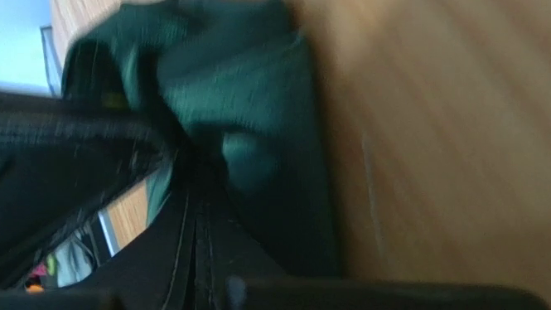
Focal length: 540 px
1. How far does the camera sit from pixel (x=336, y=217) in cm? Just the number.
10.9
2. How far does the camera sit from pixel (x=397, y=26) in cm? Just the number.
8.0
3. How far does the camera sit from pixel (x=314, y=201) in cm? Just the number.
10.6
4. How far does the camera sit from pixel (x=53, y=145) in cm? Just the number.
11.2
